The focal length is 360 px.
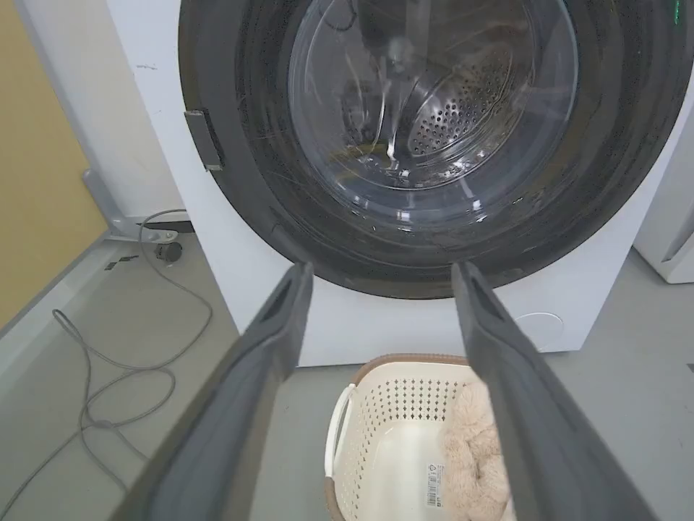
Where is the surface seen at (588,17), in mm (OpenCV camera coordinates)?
(228, -231, 294)

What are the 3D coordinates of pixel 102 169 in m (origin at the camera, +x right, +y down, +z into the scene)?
(-0.688, -0.257, 1.057)

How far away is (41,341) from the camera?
0.89m

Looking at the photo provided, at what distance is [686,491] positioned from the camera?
17.34 inches

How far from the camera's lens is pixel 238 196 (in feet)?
1.37

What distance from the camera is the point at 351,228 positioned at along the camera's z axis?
0.46 m

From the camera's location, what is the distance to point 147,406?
0.71 m

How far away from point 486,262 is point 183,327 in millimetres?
711

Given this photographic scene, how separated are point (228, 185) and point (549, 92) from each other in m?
0.38

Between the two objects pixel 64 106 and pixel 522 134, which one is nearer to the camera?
pixel 522 134

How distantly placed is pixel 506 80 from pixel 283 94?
256 mm

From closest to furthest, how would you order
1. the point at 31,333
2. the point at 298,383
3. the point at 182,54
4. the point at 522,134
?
the point at 182,54 → the point at 522,134 → the point at 298,383 → the point at 31,333

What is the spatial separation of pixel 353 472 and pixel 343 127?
45.3cm

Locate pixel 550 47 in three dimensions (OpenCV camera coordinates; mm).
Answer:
(215, -227, 339)

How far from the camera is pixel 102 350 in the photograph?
2.761 feet

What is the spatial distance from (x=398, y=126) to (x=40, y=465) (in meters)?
0.81

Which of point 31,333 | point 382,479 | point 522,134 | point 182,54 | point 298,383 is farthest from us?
point 31,333

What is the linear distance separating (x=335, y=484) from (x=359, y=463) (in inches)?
4.76

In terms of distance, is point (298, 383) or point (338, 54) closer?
point (338, 54)

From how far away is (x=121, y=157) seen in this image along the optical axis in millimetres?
1030

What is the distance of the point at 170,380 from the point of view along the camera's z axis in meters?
0.75

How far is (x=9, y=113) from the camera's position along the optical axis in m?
0.79

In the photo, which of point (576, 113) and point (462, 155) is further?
point (462, 155)
